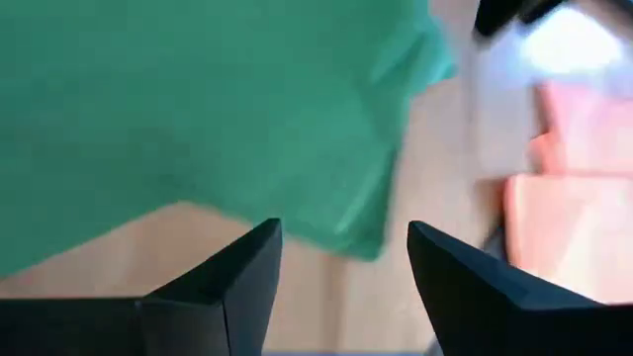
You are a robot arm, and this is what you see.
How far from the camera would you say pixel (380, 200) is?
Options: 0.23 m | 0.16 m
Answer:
0.16 m
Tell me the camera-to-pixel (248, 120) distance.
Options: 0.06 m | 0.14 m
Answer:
0.14 m
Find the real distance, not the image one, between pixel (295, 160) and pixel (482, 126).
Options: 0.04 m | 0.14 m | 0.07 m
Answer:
0.14 m
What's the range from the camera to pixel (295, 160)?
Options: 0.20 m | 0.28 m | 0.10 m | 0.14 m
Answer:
0.14 m
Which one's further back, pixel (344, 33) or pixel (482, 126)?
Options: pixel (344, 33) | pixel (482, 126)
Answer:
pixel (482, 126)
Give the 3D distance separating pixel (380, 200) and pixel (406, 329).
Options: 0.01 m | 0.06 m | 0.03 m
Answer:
0.06 m
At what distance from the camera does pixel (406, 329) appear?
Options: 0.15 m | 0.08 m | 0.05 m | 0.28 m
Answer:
0.15 m
